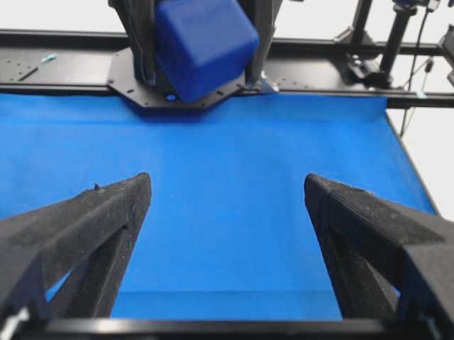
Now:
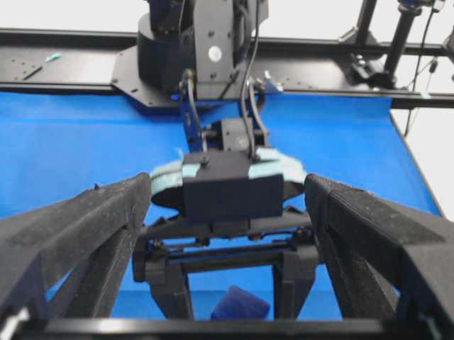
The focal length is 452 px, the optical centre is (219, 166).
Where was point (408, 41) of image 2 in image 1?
[404, 41]
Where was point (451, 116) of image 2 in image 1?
[446, 116]
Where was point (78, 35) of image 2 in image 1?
[73, 35]
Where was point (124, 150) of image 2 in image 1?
[120, 151]
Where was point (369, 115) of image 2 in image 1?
[364, 115]
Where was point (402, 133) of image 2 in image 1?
[398, 133]
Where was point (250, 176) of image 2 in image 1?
moved
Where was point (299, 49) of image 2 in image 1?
[294, 49]
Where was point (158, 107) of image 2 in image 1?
[154, 107]
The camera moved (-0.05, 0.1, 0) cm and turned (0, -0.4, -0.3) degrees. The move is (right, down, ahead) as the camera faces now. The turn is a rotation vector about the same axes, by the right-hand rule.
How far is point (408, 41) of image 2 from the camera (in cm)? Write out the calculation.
In image 1: (404, 41)
Lens distortion: small
With the camera's turn undone = (404, 41) rotated by (0, 0.4, 0.3) degrees = (408, 42)
Shift in y = 42 - 41 = 1 px, too small to triangulate
Estimated depth: about 83.7 cm
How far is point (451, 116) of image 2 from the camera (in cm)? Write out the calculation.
In image 1: (446, 116)
Lens distortion: small
With the camera's turn undone = (446, 116) rotated by (0, 0.4, 0.3) degrees = (450, 117)
Shift in x = 450 - 451 = -1 px, too small to triangulate
Estimated depth: about 68.2 cm
